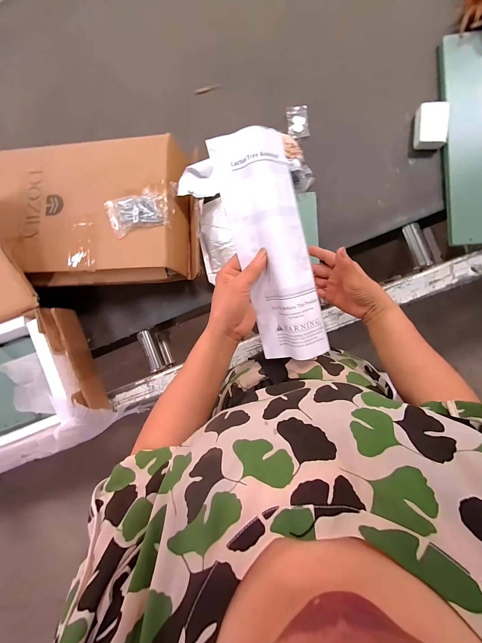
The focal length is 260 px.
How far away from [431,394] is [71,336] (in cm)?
62.5

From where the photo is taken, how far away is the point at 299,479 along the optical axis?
0.206 metres

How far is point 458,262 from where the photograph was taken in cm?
49.4

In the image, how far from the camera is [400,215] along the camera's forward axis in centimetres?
49.4

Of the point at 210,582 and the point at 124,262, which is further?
the point at 124,262

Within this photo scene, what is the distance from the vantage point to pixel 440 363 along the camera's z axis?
0.347 meters

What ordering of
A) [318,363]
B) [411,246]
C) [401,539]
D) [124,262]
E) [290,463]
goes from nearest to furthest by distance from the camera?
1. [401,539]
2. [290,463]
3. [318,363]
4. [124,262]
5. [411,246]

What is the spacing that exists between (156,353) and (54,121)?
1.701 feet

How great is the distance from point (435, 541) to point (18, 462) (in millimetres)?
666

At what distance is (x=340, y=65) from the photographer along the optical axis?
0.525 m

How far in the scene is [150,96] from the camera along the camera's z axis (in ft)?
1.868

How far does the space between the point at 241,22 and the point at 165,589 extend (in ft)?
2.814

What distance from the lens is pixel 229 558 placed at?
0.169m

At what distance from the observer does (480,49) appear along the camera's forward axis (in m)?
0.477

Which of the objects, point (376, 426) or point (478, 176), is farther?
point (478, 176)

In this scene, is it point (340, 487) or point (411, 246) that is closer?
point (340, 487)

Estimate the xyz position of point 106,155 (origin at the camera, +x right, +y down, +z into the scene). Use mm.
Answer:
(-241, -298, 463)

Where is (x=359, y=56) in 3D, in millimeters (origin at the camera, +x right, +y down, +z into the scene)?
(236, -527, 514)

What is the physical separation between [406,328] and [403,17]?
0.600 meters

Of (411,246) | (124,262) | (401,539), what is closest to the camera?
(401,539)

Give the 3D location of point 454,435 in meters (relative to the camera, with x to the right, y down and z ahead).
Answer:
(0.170, 0.091, 0.206)

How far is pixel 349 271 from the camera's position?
0.362m

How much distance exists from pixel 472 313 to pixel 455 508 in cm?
147.2
